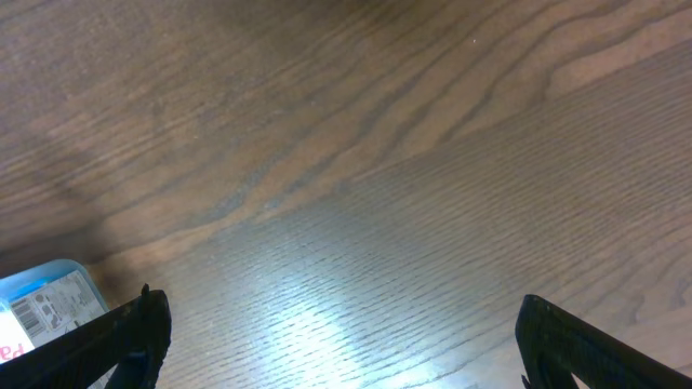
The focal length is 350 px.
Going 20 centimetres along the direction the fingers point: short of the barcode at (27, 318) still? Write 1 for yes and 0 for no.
0
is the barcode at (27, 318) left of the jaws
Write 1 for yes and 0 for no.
1
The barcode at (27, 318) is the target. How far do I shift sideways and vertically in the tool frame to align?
left: 18.8 centimetres; down: 8.2 centimetres
